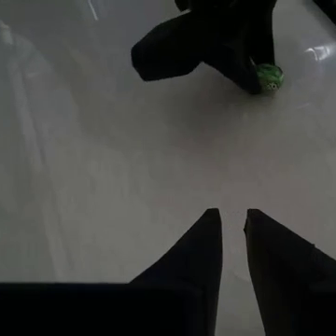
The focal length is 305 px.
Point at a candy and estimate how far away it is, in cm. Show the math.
Position in the image: (268, 76)
Endpoints: (267, 63), (274, 89)
Size in the image = sqrt((274 - 267)^2 + (89 - 63)^2) = 27 px
Real size: about 2.5 cm
Distance from the camera = focal length * real size / size in the image = 305 * 2.5 / 27 = 28.2 cm
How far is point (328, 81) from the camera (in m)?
0.305
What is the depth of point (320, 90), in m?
0.299
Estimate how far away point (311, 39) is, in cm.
33.2
